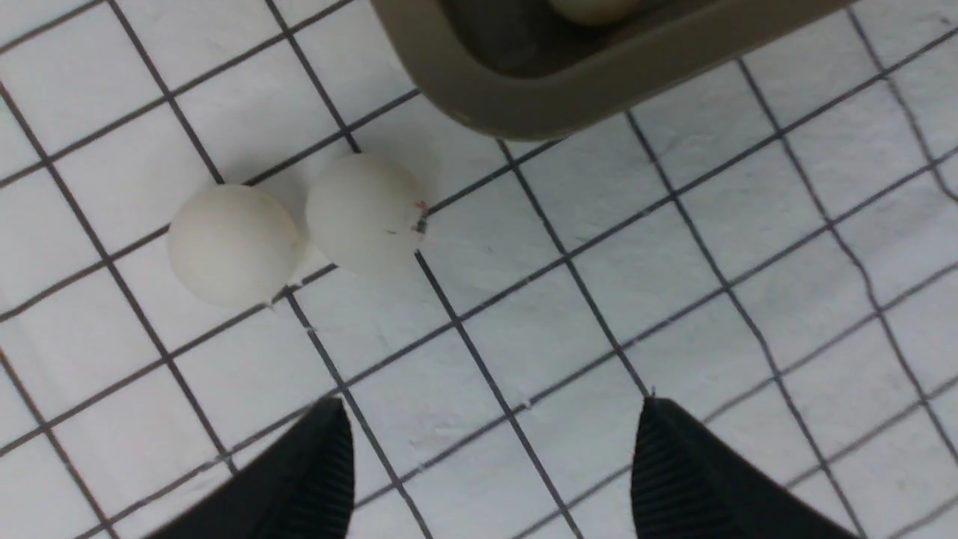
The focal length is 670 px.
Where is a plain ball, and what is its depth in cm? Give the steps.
Location: (234, 244)
Edge pixels: (188, 201), (278, 291)
Span in pixels = sqrt((278 - 188)^2 + (291 - 201)^2) = 127 px
True span ≈ 4.5 cm
Distance from the camera = focal length * true span / span in pixels = 670 * 4.5 / 127 = 23.7 cm
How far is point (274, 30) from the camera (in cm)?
25.9
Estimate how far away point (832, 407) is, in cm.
28.1
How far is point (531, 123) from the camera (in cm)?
18.3
